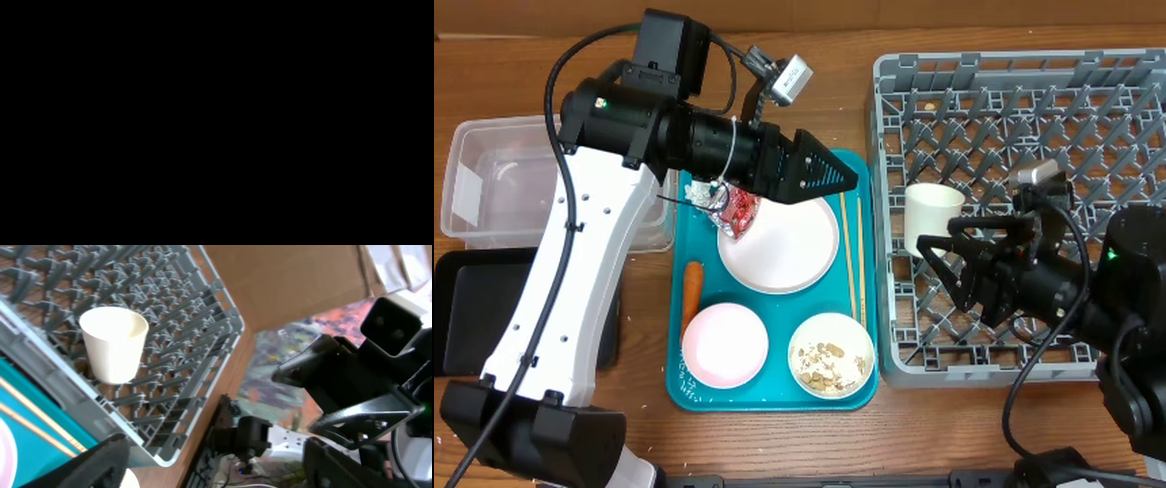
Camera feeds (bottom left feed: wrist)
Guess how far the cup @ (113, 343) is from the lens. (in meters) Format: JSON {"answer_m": 0.258}
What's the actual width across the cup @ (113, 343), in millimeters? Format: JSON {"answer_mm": 75}
